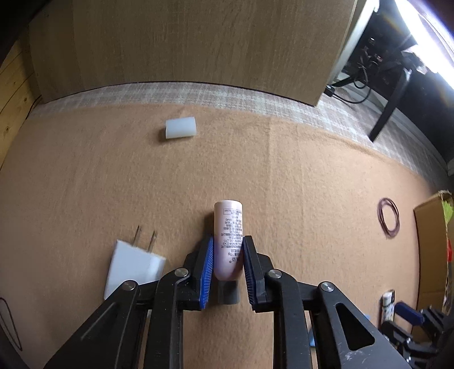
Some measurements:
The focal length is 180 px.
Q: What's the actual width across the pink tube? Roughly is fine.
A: About 18mm, judging by the image.
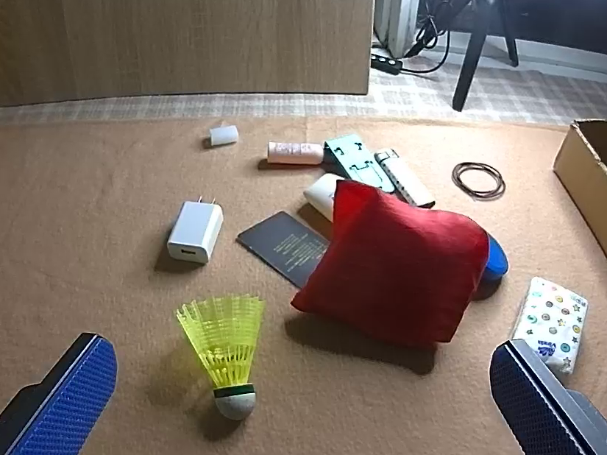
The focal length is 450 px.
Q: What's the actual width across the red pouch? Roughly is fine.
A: About 107mm, judging by the image.
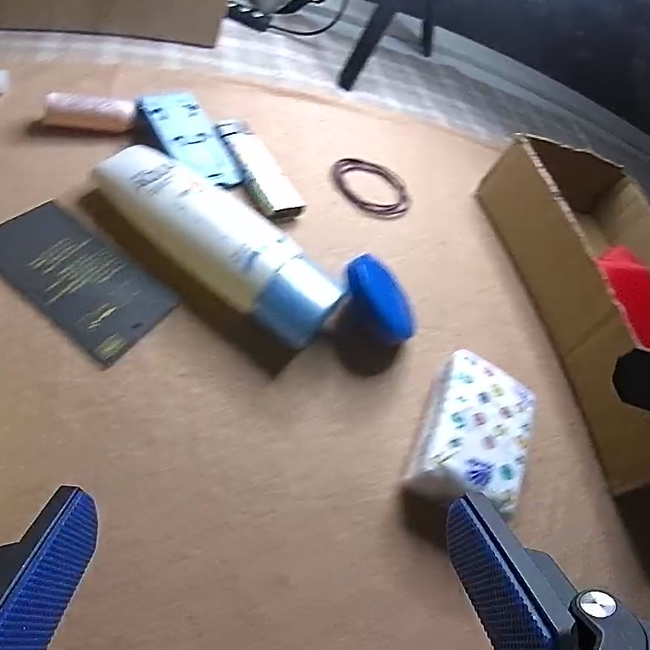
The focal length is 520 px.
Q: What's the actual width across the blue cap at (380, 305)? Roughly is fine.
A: About 48mm, judging by the image.
